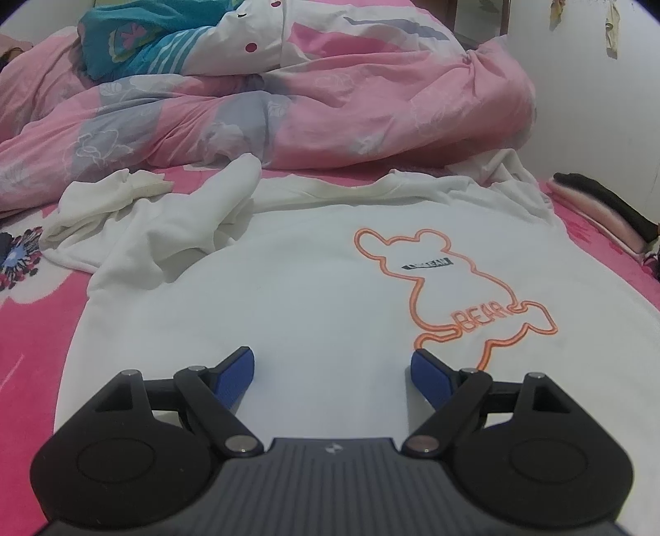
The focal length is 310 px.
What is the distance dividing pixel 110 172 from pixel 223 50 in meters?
0.323

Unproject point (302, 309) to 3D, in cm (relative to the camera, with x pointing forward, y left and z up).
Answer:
(19.1, 1.9, -1.8)

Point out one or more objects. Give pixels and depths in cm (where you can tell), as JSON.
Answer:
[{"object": "pink quilt", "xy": [330, 115], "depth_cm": 42.4}, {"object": "sleeve", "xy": [164, 218], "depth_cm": 19.7}, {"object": "pink bedsheet", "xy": [37, 330]}]

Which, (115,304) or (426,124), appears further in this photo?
(426,124)

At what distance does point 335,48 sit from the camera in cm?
48.7

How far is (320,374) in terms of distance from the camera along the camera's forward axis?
6.00 inches

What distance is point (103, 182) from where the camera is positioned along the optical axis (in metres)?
0.273

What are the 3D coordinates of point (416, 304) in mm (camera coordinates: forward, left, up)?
(209, -58, -17)

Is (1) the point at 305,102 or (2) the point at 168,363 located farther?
(1) the point at 305,102

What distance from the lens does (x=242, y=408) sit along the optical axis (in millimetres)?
130

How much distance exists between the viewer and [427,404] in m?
0.143

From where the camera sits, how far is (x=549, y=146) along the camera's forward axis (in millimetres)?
1347

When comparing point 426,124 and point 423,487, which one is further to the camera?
point 426,124

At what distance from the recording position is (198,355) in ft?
0.493

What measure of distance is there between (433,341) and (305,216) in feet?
0.593

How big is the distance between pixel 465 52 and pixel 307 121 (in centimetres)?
50.3

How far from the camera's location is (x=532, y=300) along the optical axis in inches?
9.03

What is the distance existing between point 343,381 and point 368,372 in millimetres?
15
